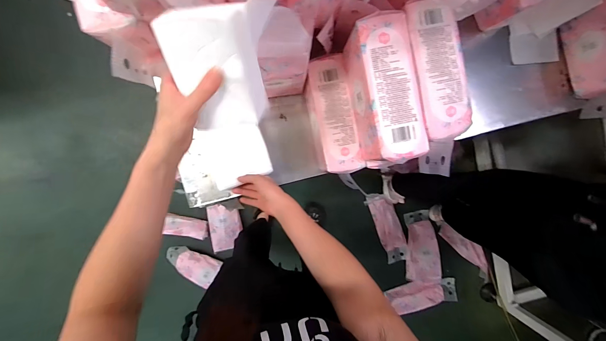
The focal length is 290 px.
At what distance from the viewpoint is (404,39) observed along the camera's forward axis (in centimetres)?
49.9

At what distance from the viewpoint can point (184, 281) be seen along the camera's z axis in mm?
1332

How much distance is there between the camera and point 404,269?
4.701ft

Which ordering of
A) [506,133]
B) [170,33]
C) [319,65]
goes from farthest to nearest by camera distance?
[506,133], [319,65], [170,33]

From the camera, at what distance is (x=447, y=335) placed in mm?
1447

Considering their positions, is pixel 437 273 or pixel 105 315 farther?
pixel 437 273

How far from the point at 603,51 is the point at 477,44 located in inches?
10.54

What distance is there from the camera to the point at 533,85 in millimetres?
782

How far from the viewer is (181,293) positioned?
4.363ft

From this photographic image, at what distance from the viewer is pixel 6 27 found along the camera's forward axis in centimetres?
129.6

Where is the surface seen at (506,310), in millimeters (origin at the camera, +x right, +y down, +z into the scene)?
(940, 643, 1339)

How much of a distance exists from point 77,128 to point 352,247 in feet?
5.23

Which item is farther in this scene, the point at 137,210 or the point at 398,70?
the point at 398,70

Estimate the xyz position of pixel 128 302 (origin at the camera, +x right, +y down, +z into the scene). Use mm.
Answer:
(-208, 157, 346)

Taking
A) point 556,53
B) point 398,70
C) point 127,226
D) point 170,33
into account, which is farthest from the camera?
point 556,53

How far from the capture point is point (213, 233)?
1301 mm

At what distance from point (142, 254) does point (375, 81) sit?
43.5cm

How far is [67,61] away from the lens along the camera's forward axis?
1437mm

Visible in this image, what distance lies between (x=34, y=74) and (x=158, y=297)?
48.33 inches

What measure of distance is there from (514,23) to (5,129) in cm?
223.6

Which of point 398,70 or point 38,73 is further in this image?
point 38,73

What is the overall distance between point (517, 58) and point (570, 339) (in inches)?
43.10

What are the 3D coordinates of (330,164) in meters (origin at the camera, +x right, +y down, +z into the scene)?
(0.060, -0.013, 0.626)
